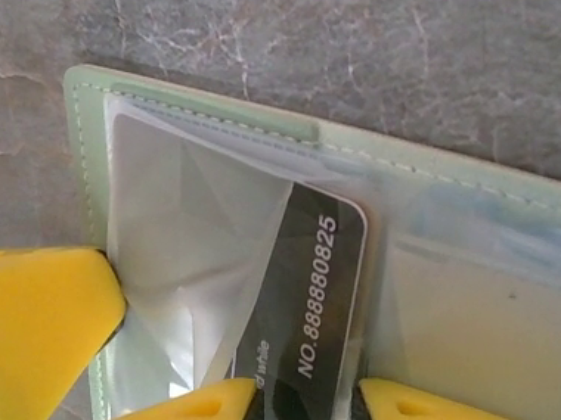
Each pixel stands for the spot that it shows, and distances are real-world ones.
From the spot at x=108, y=184 to the spot at x=558, y=350 it is 89 mm.
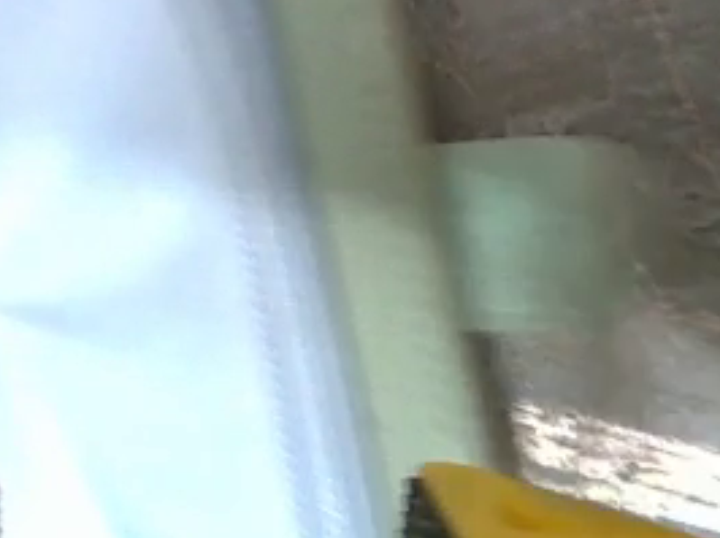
From the spot at x=193, y=74 to the spot at x=261, y=536 it is 60 mm.
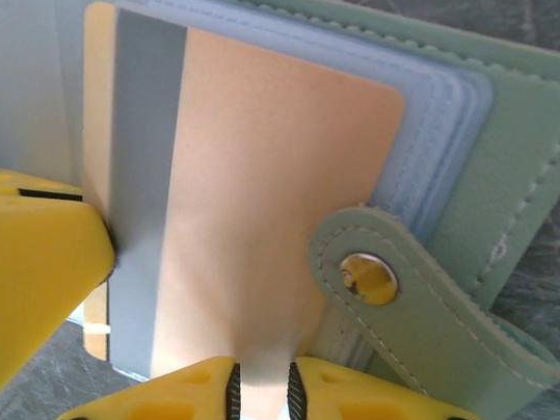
From the spot at x=158, y=411 to the spot at x=192, y=168 it is 45 mm.
